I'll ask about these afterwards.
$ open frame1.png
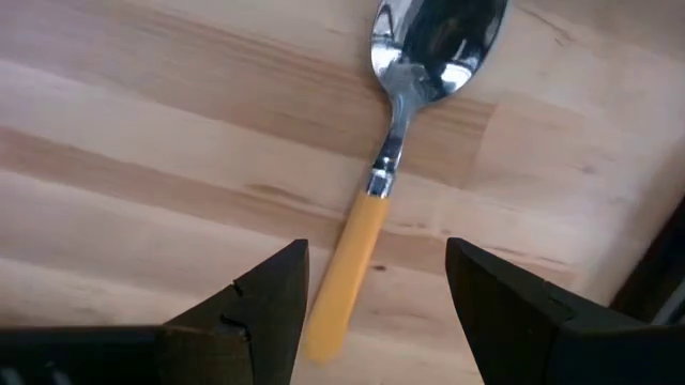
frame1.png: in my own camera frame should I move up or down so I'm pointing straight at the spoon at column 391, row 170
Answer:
up
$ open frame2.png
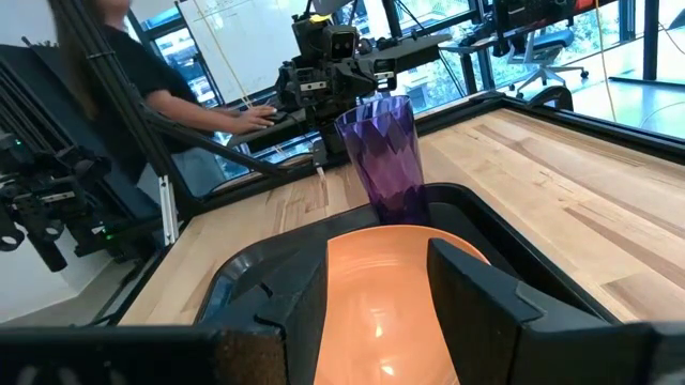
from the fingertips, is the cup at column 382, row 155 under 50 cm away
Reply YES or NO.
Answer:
YES
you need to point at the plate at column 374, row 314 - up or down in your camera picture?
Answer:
down
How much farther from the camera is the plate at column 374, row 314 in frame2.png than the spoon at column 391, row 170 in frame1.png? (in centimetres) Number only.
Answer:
18.6
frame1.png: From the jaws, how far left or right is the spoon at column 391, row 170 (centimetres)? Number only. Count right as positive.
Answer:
+0.7
